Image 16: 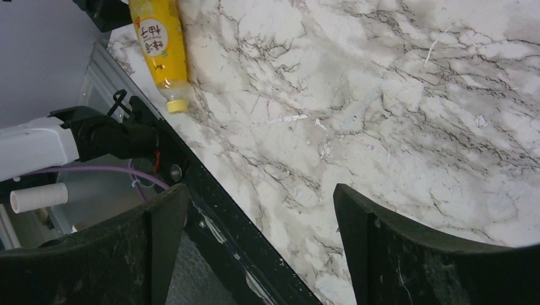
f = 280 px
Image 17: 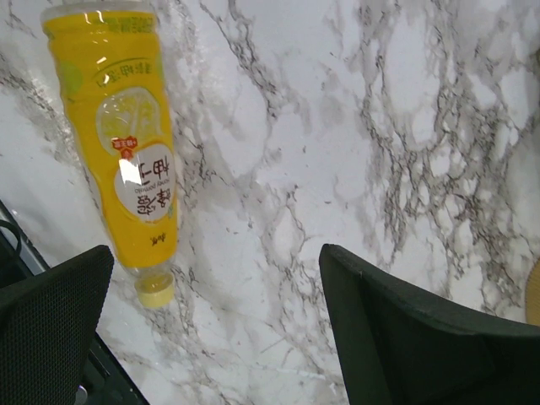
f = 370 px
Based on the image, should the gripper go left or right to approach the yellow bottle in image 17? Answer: left
